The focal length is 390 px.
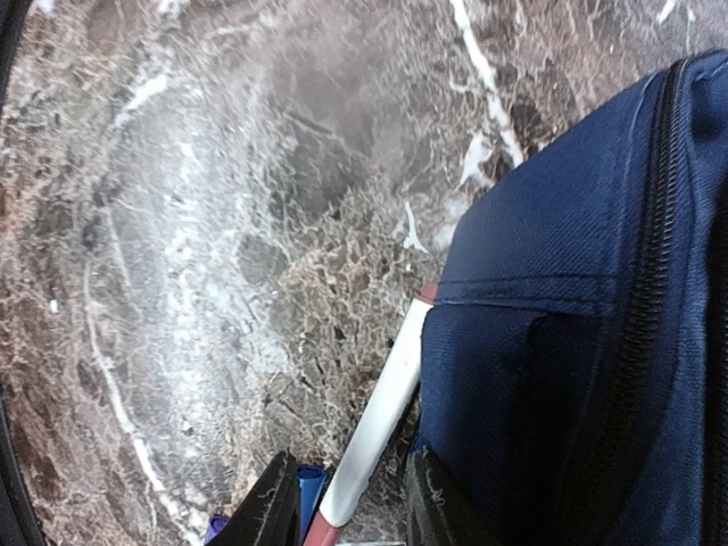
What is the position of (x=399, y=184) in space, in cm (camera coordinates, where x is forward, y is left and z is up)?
(12.8, -1.5, 3.0)

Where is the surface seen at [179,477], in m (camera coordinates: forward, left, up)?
(0.127, 0.068, -0.079)

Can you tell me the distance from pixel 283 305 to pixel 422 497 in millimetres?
75

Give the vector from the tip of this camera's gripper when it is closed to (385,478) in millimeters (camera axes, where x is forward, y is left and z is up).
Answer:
(37, -11, -24)

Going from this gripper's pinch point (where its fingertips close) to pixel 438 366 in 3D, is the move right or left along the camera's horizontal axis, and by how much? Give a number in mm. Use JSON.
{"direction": "right", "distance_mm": 23}

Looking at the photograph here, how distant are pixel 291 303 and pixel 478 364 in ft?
0.214

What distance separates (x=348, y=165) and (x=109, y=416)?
0.430 feet

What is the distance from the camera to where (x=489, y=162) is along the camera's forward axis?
129 mm

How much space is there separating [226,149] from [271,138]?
1.6 cm

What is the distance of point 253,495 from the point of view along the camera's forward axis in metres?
0.071

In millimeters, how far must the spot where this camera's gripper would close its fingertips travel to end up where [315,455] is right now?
41

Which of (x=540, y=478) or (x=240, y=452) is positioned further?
(x=240, y=452)

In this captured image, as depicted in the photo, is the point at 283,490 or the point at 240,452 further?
the point at 240,452

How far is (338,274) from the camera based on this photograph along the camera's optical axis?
0.127 meters

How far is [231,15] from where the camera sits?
0.399 feet

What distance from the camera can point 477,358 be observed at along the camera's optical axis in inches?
3.42

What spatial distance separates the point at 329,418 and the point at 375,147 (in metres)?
0.094

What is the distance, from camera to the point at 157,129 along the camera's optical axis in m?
0.122

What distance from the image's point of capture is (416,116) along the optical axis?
0.127 metres

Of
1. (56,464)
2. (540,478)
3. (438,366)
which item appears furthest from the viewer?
(56,464)

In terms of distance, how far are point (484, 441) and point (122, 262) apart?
12.8 centimetres

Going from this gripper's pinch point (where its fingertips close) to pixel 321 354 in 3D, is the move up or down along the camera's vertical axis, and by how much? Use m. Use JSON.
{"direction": "up", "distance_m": 0.025}

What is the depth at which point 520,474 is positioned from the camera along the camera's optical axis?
0.068m

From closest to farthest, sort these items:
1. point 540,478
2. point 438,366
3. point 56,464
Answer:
1. point 540,478
2. point 438,366
3. point 56,464

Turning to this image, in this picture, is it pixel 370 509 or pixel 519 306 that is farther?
pixel 370 509

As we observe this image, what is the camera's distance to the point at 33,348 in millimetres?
122

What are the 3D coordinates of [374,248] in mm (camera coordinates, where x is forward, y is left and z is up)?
(128, -7, 8)
